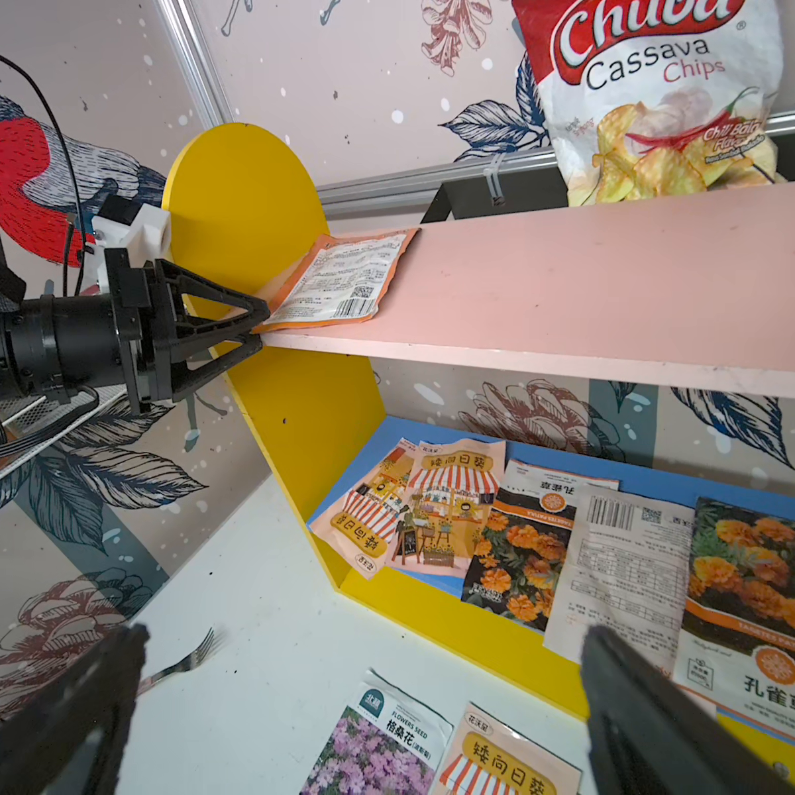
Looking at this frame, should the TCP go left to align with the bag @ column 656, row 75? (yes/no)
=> no
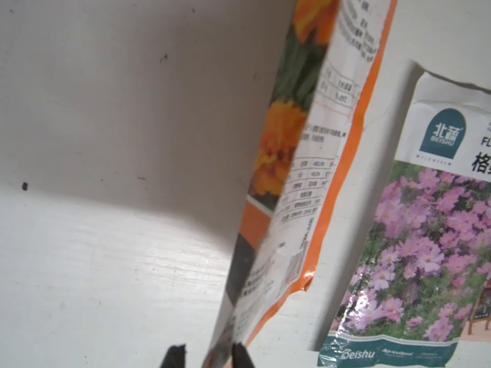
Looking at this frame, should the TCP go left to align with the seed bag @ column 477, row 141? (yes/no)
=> no
